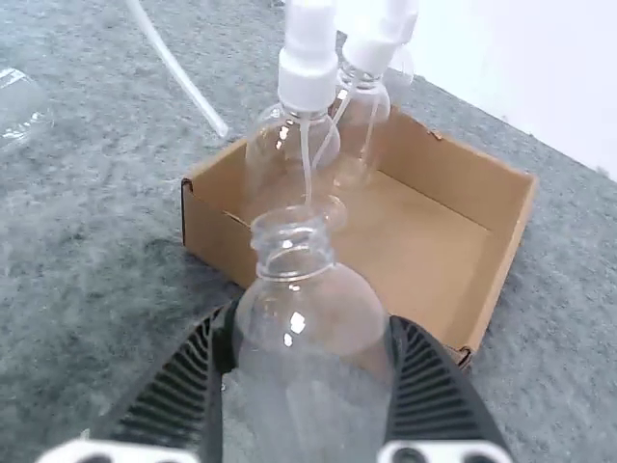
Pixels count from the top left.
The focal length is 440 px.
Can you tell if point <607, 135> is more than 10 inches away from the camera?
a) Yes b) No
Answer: a
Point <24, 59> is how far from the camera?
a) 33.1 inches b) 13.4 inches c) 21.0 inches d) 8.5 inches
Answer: b
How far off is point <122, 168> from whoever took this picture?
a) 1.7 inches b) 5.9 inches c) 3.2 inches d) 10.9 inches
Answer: d
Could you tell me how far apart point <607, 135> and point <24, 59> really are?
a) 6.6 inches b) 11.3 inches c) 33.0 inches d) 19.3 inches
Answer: d
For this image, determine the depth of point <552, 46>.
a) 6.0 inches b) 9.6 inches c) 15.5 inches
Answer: c
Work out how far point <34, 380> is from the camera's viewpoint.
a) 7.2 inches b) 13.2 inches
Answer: a
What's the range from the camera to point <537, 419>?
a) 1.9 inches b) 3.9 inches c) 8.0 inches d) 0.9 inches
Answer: c
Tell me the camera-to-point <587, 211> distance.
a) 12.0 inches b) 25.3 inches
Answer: a
